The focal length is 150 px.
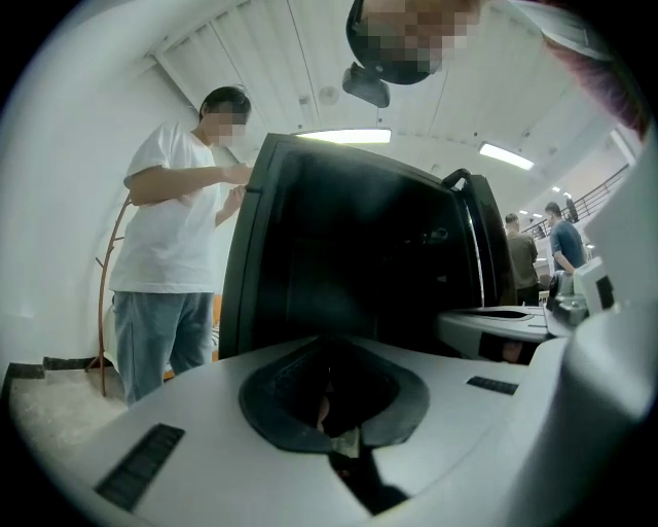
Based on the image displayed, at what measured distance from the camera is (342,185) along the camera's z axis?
22.5 centimetres

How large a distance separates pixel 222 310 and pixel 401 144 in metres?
2.66

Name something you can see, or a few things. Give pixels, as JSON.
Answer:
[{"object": "fridge", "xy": [360, 268]}]

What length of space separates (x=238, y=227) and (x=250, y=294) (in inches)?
2.65

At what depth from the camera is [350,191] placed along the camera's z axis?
23.6 cm

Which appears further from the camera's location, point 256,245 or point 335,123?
point 335,123

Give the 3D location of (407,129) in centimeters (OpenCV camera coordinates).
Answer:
(103.7, -172.0, 154.8)

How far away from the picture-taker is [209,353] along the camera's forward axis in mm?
423

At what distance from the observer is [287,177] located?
0.636 feet

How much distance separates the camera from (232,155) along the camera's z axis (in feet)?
6.25

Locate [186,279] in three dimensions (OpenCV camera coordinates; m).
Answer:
(-0.361, 0.050, 0.312)

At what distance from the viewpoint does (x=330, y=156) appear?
7.36 inches

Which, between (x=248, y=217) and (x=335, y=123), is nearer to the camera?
(x=248, y=217)

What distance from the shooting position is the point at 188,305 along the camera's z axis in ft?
1.15

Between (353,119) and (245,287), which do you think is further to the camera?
(353,119)

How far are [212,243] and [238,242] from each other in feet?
1.40

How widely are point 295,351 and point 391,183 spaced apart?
0.25 meters

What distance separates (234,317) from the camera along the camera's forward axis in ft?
0.40
